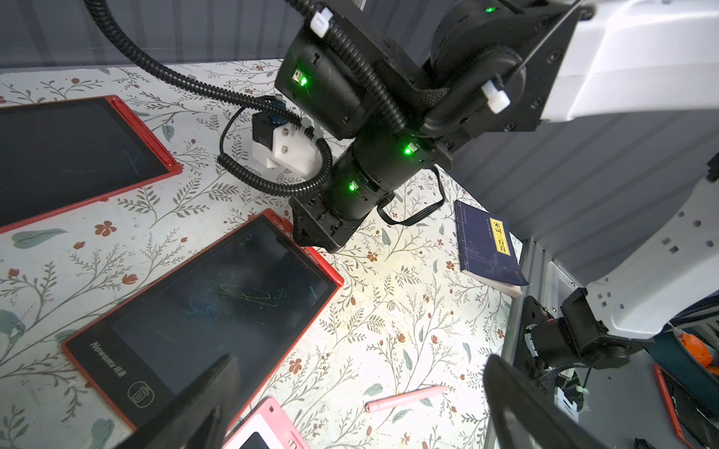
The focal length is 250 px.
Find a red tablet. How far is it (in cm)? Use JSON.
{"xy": [238, 303], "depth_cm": 27.3}
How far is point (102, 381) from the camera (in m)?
0.200
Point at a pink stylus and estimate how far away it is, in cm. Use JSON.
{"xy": [418, 395], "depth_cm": 30.5}
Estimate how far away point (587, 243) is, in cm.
59.4
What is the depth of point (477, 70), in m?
0.125
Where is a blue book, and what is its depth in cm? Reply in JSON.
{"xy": [488, 257], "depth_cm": 50.1}
